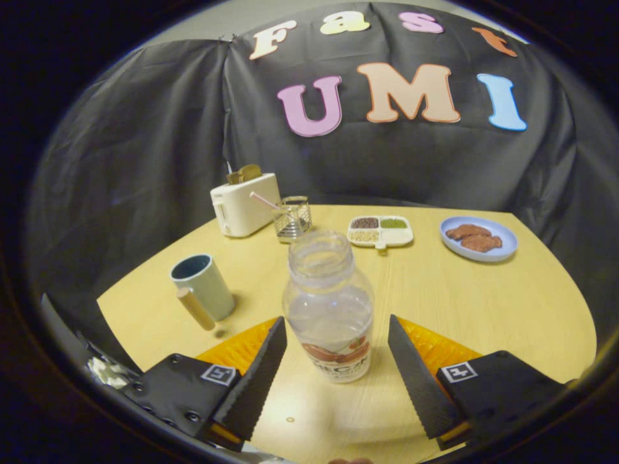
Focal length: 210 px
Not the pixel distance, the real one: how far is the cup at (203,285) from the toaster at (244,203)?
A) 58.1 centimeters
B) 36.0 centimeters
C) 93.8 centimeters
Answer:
B
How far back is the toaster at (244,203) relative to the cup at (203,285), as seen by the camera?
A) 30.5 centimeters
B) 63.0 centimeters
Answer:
A
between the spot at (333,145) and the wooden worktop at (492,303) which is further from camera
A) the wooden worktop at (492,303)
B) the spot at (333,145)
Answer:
B
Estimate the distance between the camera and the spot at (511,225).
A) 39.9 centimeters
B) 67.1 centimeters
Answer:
A
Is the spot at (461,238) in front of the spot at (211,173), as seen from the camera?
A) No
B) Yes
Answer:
B
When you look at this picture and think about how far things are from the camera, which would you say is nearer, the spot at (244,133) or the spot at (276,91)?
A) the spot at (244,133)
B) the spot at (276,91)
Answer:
B
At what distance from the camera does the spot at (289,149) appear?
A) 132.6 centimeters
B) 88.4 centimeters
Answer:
B
